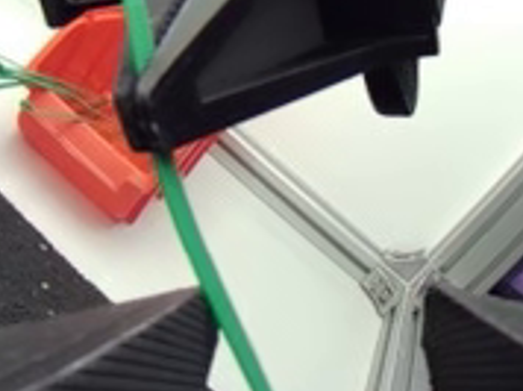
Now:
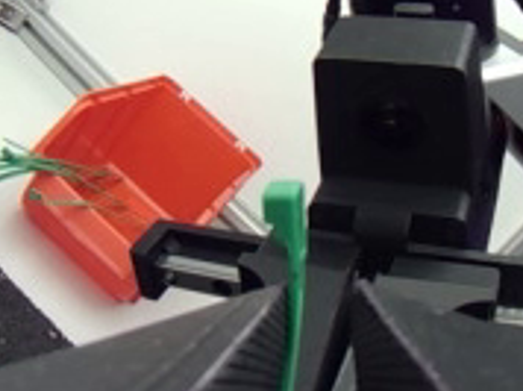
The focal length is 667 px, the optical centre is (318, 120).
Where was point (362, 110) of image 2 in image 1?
moved
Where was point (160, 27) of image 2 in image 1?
out of view
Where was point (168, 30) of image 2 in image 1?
out of view
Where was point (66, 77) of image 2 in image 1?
hidden
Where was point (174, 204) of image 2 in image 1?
hidden
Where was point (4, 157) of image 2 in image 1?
out of view
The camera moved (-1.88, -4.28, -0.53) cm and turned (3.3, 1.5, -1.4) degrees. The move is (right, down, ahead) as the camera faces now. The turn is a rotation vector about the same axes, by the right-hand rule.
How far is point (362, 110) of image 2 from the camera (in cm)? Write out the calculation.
Same point in image 1: it moved, so can't triangulate
Depth by eye ≈ 18.5 cm
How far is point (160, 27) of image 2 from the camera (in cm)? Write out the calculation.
Same point in image 1: out of view, so can't triangulate
Depth by eye ≈ 81.4 cm
